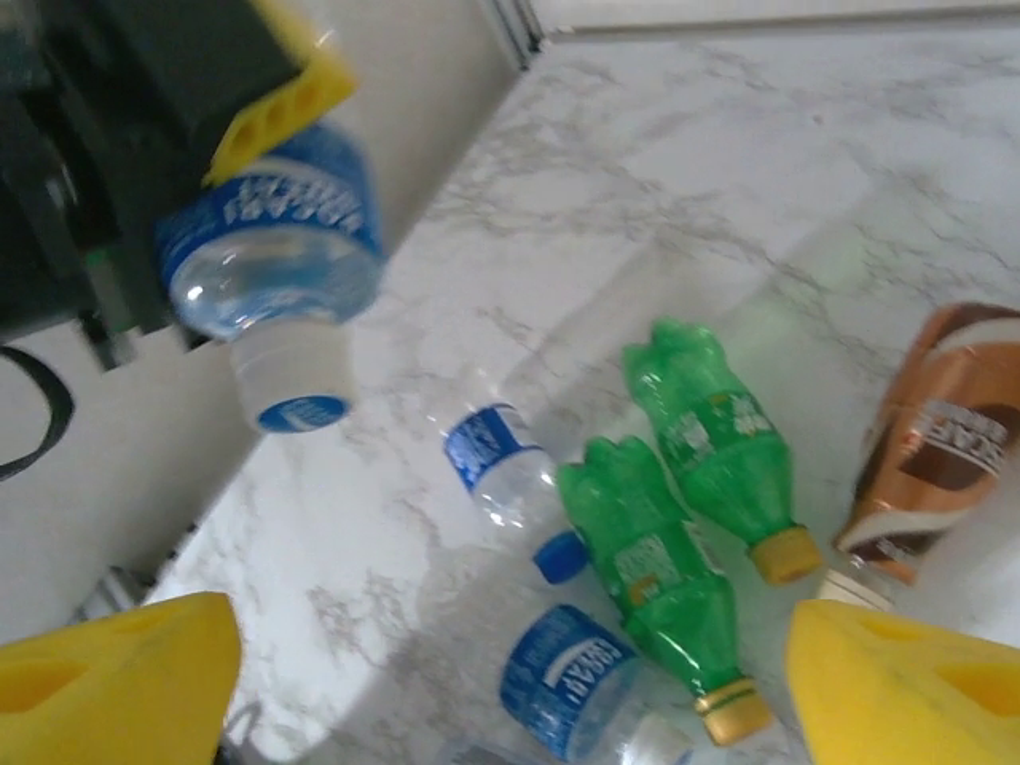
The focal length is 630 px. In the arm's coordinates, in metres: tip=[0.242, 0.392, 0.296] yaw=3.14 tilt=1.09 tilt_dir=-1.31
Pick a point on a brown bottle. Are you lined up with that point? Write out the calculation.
Brown bottle: at (934, 447)
Spot straight below the gripper: (774, 758)
Error right in the picture ≈ 0.103 m
Error up in the picture ≈ 0.116 m
Picture right, in the arm's axes = (cos(yaw), sin(yaw)) = (cos(3.14), sin(3.14)) = (-1.000, 0.002)
Picture up, in the arm's axes = (-sin(yaw), cos(yaw)) = (-0.002, -1.000)
Move = error right × picture right + error up × picture up = 0.103 × (-1.000, 0.002) + 0.116 × (-0.002, -1.000) = (-0.103, -0.116) m
New position = tip + move = (0.242, 0.392) + (-0.103, -0.116) = (0.139, 0.276) m
Length of the move = √((-0.103)² + (-0.116)²) = 0.155 m
Lined up (within 0.02 m)? 0.155 ≥ 0.02, so no
